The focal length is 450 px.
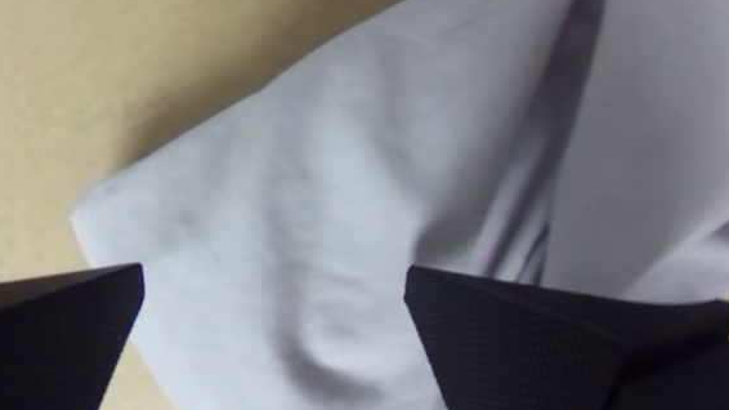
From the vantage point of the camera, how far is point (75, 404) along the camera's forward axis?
6.5 centimetres

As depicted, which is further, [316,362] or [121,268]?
[316,362]

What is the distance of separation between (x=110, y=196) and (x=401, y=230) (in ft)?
0.341

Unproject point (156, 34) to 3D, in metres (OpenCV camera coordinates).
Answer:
(-0.094, -0.079, 0.179)

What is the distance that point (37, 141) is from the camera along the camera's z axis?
0.183m

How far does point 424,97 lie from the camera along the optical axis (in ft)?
0.444

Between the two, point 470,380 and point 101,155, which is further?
point 101,155

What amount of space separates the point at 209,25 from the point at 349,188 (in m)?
0.106

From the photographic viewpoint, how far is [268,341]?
0.146 m

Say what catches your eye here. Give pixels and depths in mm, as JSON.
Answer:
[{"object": "cloth", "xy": [356, 157], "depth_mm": 136}]

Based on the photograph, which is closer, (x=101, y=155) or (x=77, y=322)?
(x=77, y=322)

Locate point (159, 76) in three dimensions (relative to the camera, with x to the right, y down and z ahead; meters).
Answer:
(-0.092, -0.058, 0.180)

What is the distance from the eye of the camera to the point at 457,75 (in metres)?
0.134

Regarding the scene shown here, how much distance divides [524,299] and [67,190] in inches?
8.10

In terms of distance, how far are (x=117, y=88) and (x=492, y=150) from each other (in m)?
0.166

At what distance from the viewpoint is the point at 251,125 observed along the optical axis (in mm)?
142

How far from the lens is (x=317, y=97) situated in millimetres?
139

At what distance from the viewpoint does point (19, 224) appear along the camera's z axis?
18.5 cm
